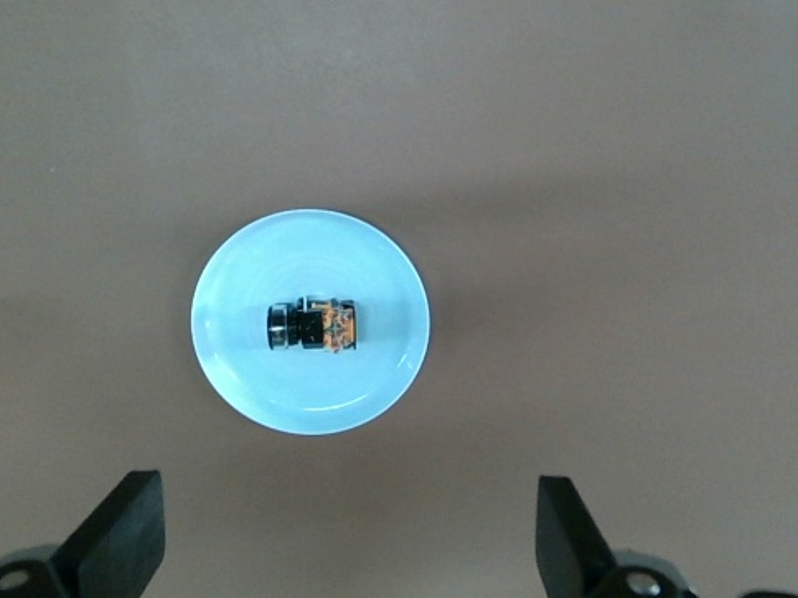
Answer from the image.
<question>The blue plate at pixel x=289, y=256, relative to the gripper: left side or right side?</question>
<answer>left</answer>
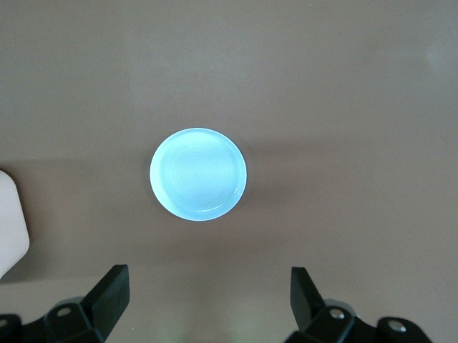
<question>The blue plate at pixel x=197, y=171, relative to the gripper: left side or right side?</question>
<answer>left</answer>
